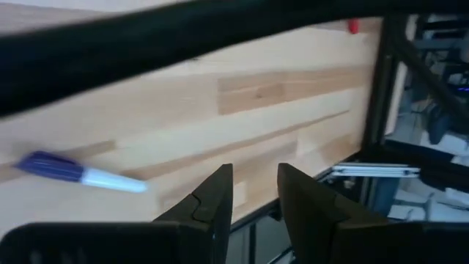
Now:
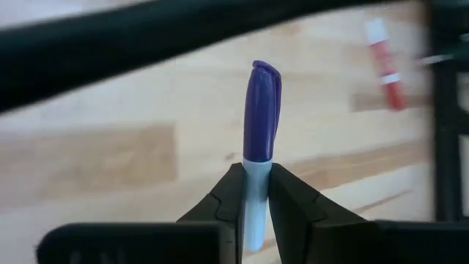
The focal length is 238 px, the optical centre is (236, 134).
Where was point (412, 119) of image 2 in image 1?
[361, 46]
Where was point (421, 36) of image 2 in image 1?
out of view
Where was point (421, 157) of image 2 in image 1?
[362, 81]
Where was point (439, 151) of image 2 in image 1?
[377, 77]
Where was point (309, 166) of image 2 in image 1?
[266, 78]
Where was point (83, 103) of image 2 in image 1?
out of view
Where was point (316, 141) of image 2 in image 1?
[275, 54]
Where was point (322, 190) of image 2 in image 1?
[276, 103]
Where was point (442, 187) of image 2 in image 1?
[372, 109]
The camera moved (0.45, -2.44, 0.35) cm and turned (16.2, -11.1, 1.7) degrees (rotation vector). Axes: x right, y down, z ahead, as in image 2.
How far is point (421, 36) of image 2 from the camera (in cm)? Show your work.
Same point in image 1: out of view, so can't triangulate
Depth by eye ≈ 38.5 cm
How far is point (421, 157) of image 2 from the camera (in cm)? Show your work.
Same point in image 1: (362, 81)
Lens distortion: small
Corrected for the turn = (362, 81) rotated by (-16.2, 11.1, -1.7) degrees = (423, 142)
Disparity in y = 142 − 157 = -15 px
Pixels from centre = 142 − 134 = 8 px
Depth = (focal length × move down − pixels from centre × move ahead) ÷ disparity = (238 × (-2.44) − 8 × 0.35) ÷ (-15) = (-580.72 − 2.8) ÷ (-15) = -583.52 ÷ (-15) = 38.9 cm
